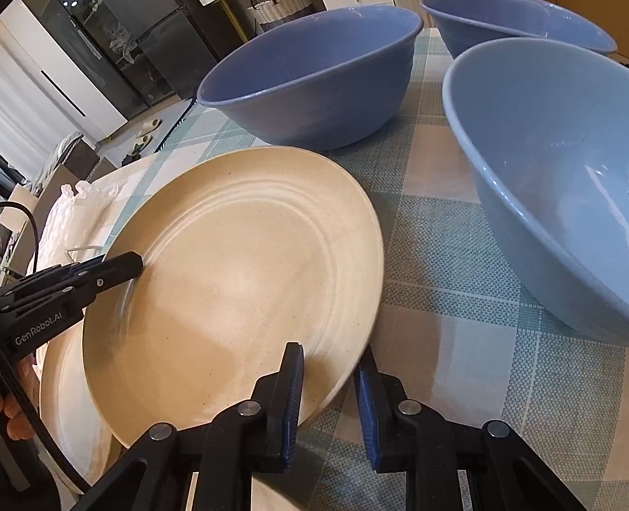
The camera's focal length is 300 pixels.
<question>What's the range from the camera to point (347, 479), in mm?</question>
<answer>115</answer>
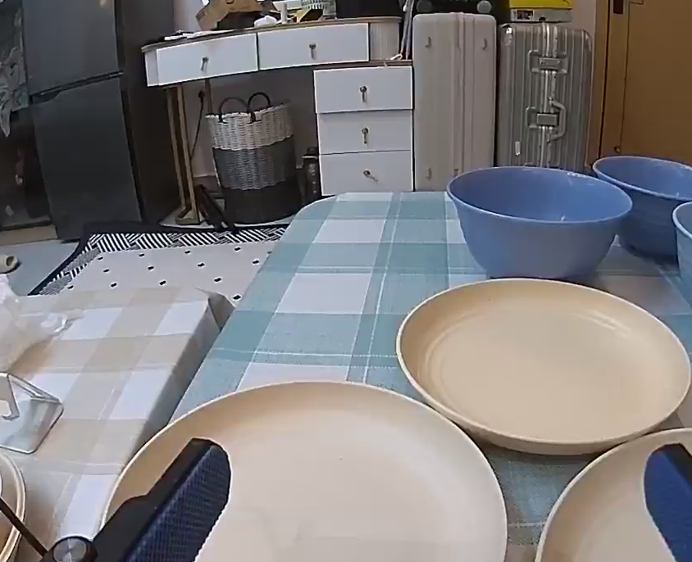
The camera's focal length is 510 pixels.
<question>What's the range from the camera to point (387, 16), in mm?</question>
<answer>1919</answer>
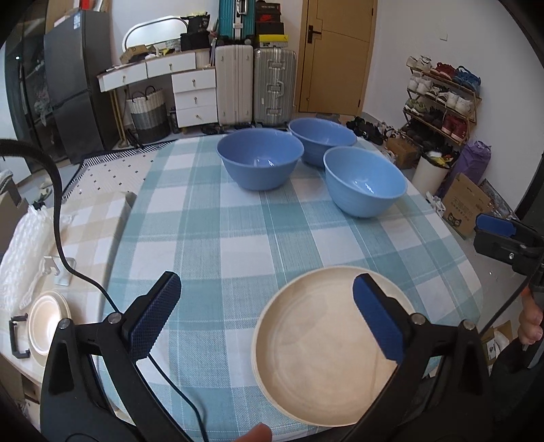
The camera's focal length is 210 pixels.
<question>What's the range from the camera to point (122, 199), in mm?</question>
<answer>617</answer>
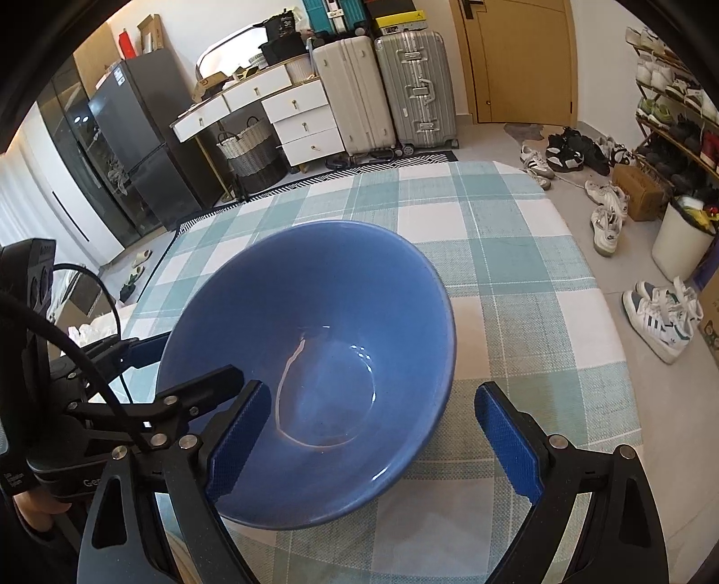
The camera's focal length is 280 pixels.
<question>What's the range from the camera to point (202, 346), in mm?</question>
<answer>182</answer>
